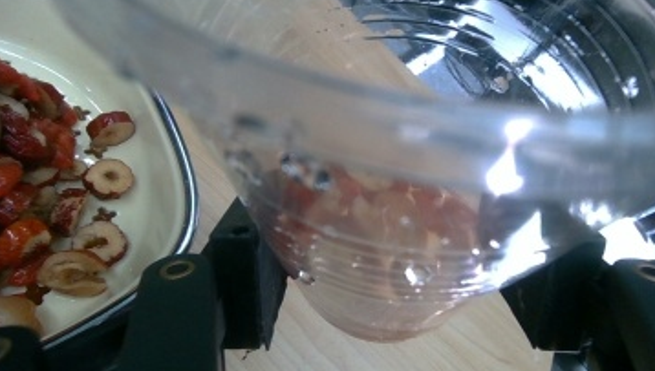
- Tell me the distance from the viewpoint to the spot at <330, 370>. Roughly is fine.
- 10 inches.
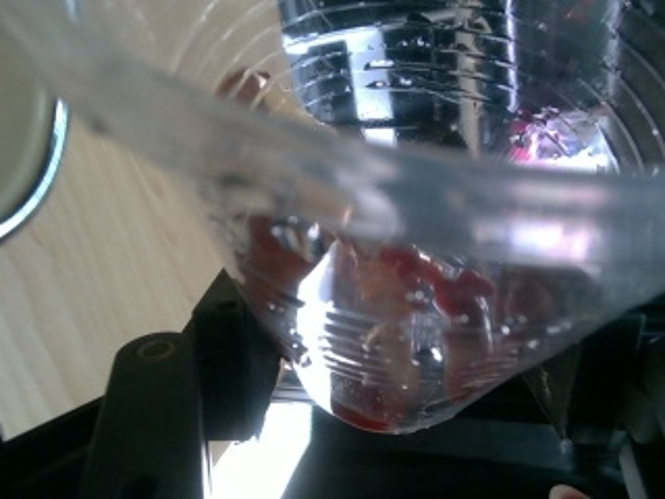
- Tell me the distance from the viewpoint to the spot at <9, 308>. Roughly is fine.
- 9 inches.
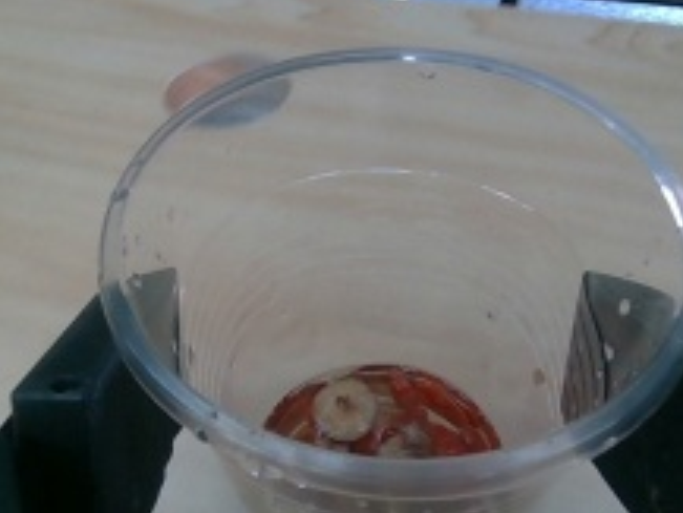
- Tell me the distance from the viewpoint to the spot at <70, 190>. Roughly is fine.
- 9 inches.
